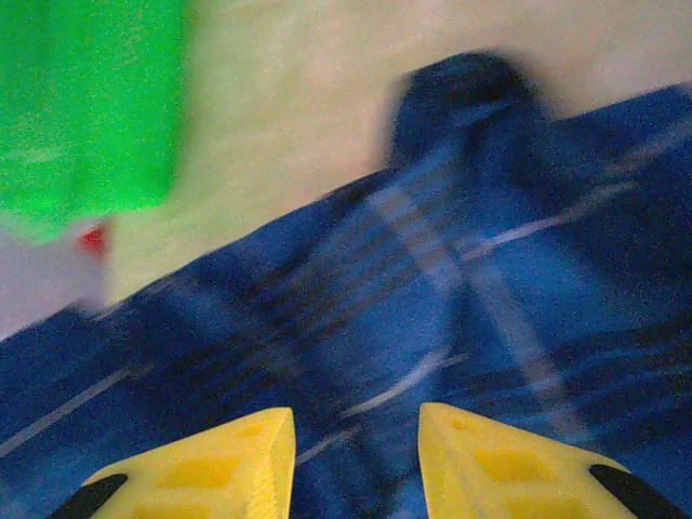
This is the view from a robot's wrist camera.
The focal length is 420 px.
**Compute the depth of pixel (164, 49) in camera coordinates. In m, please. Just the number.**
0.339

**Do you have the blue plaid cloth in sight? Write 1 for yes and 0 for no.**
1

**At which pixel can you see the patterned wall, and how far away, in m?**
no patterned wall in view

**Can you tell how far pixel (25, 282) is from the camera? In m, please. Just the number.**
0.485

